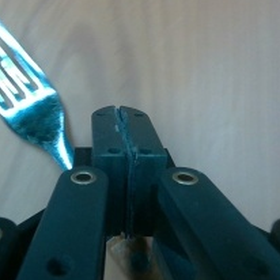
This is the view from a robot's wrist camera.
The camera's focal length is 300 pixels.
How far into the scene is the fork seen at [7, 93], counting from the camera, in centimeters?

About 12.0 cm from the camera.

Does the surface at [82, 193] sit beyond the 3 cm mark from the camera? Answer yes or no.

yes

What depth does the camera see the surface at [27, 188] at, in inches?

Roughly 4.3 in.

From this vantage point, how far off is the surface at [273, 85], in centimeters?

It's 12.0 cm away.

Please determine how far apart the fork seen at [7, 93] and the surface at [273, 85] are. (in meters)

Approximately 0.107 m.

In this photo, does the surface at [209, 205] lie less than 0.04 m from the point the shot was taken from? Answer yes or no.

no

